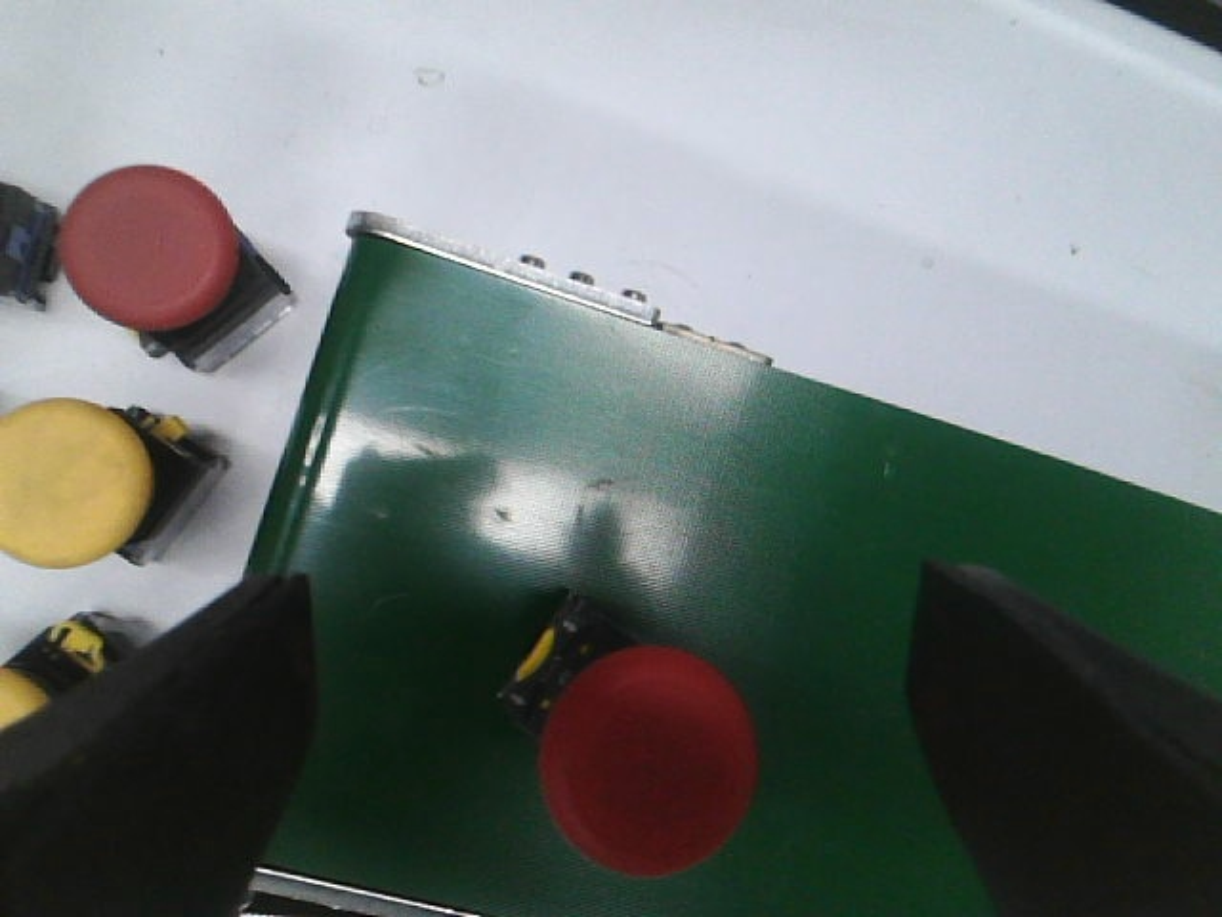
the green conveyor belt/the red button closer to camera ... The red button.
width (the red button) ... 3.9 centimetres.
